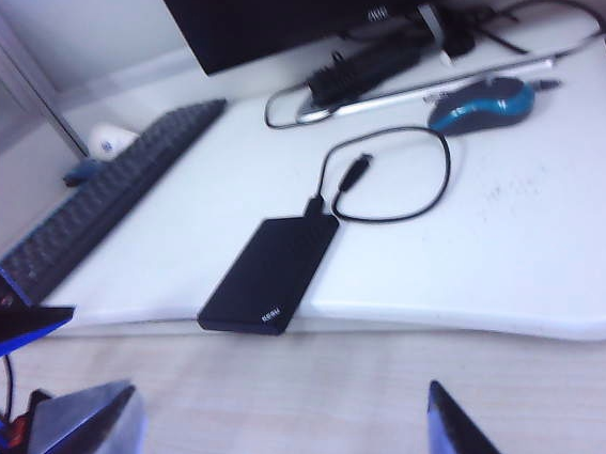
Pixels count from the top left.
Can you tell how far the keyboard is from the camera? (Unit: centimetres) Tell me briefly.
Close to 56.3 cm.
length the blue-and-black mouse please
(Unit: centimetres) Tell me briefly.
Somewhere around 9.2 cm.
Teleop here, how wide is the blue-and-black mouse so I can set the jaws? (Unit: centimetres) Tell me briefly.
Roughly 4.4 cm.
